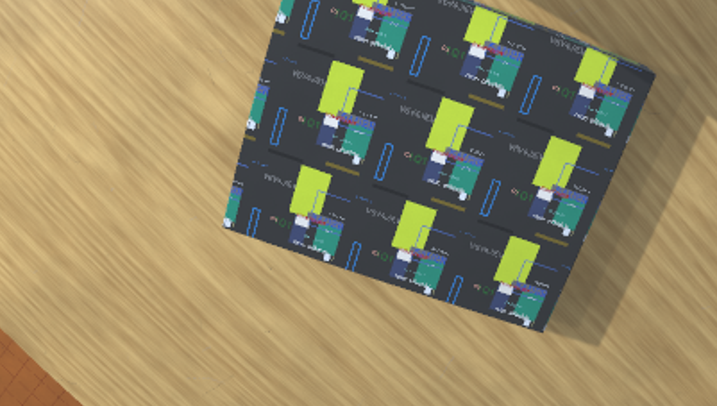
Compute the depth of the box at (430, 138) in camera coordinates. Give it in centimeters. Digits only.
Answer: 37.8
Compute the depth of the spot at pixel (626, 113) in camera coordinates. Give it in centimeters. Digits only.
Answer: 35.7
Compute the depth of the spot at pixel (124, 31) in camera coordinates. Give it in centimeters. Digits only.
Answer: 41.1
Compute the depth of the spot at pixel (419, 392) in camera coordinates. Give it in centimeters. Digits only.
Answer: 46.0
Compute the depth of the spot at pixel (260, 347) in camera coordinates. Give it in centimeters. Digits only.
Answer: 46.7
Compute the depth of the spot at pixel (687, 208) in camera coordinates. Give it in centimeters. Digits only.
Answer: 39.3
